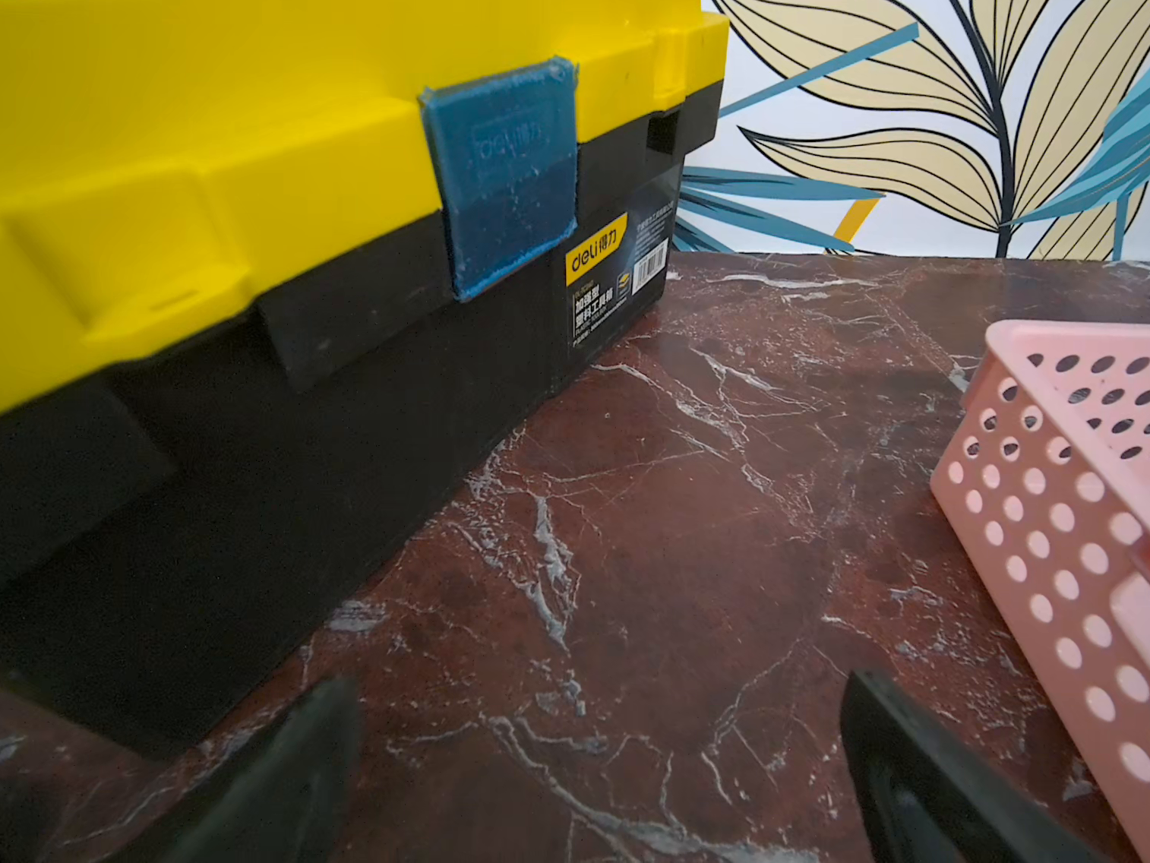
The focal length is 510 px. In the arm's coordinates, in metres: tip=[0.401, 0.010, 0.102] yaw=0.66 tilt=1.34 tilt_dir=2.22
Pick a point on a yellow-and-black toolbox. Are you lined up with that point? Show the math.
Yellow-and-black toolbox: pixel (187, 189)
Going straight down, the gripper lands at: (582, 831)
Gap right in the picture ≈ -0.082 m
Gap up in the picture ≈ 0.059 m
Picture right, in the arm's axes = (cos(yaw), sin(yaw)) = (cos(0.66), sin(0.66)) = (0.790, 0.613)
Picture up, in the arm's axes = (-sin(yaw), cos(yaw)) = (-0.613, 0.790)
Move = gap right × picture right + gap up × picture up = -0.082 × (0.790, 0.613) + 0.059 × (-0.613, 0.790) = (-0.101, -0.004) m
Target = tip + move = (0.401, 0.010) + (-0.101, -0.004) = (0.300, 0.006) m
Distance to move = √((-0.101)² + (-0.004)²) = 0.101 m
Lined up (within 0.02 m)? 0.101 ≥ 0.02, so no
